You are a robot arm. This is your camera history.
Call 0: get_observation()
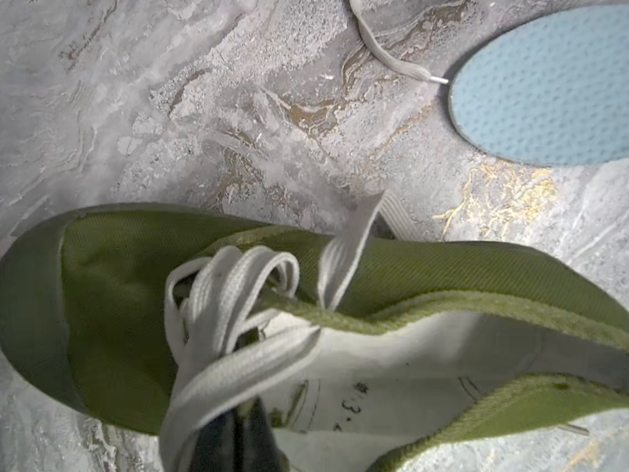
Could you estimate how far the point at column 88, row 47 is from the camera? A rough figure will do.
9 inches, roughly.
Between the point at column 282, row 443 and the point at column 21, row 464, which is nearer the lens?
I'd say the point at column 282, row 443.
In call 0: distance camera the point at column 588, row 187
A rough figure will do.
That's 10 inches.
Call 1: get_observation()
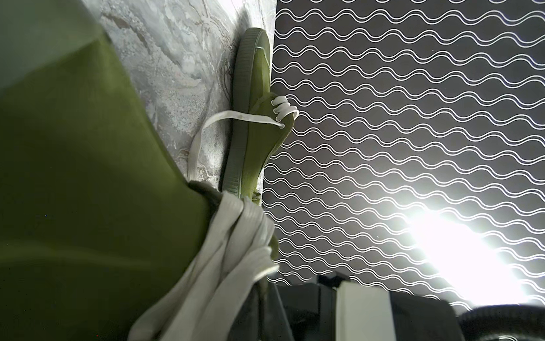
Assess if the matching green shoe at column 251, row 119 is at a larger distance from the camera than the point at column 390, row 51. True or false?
False
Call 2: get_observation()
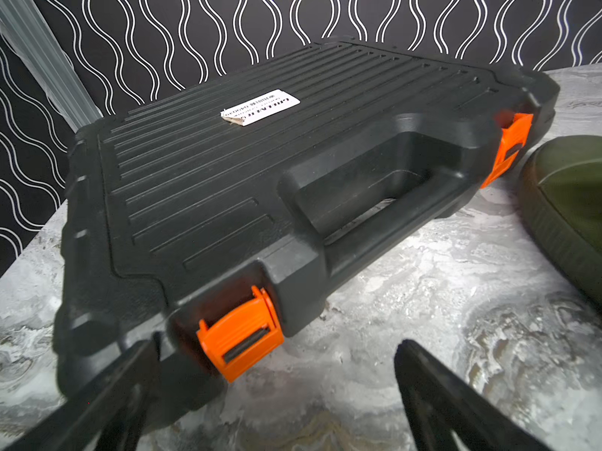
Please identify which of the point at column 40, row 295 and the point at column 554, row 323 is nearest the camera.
The point at column 554, row 323 is nearer the lens.
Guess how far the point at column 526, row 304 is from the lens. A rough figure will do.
Its depth is about 7 inches.
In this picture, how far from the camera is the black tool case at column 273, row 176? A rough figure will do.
6 inches, roughly.
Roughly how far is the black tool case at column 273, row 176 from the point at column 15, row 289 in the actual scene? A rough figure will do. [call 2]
10 inches or so.
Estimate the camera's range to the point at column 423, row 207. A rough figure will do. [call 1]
Looks like 26 inches.
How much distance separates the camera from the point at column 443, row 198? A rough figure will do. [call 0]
Around 10 inches.
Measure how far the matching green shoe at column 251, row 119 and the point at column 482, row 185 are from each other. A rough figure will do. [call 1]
Close to 27 inches.
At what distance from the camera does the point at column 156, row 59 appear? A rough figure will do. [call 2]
It's roughly 14 inches from the lens.
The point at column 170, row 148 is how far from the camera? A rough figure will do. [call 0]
That's 9 inches.
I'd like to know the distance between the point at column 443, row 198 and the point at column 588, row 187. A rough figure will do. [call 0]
Estimated: 3 inches.
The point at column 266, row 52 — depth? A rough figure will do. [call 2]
Approximately 15 inches.
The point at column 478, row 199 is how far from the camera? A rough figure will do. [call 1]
Approximately 25 inches.
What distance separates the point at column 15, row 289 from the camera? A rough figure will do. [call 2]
That's 8 inches.
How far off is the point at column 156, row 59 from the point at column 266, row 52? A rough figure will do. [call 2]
It's about 7 inches.
